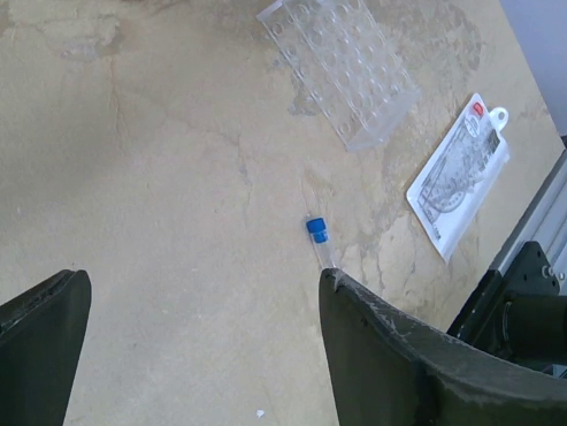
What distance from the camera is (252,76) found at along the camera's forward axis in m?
0.361

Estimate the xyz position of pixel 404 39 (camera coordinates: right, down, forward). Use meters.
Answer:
(0.113, -0.165, 0.479)

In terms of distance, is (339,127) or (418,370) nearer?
(418,370)

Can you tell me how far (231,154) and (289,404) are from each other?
0.179m

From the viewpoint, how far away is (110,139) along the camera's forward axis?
11.37 inches

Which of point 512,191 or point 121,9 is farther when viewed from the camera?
point 512,191

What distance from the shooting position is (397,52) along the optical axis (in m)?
0.470

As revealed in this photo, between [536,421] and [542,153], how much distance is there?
2.099 feet

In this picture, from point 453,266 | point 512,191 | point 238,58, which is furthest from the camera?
point 512,191

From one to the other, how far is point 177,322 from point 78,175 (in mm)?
108

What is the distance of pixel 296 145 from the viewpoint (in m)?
0.380

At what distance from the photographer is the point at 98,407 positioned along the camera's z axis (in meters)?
0.270

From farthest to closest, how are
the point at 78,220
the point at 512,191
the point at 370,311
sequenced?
1. the point at 512,191
2. the point at 78,220
3. the point at 370,311

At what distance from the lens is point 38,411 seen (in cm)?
10.2

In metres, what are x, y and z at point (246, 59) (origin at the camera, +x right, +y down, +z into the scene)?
(-0.028, -0.113, 0.359)

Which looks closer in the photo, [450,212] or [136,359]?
[136,359]

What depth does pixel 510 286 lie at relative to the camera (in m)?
0.523

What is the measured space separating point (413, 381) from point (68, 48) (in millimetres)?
275

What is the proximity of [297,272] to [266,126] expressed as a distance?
4.32 inches

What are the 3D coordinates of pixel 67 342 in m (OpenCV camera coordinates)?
(-0.055, 0.033, 0.122)

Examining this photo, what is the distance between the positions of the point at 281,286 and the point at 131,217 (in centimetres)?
12.2

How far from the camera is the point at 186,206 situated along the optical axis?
0.317 meters

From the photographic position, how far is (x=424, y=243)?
464 mm
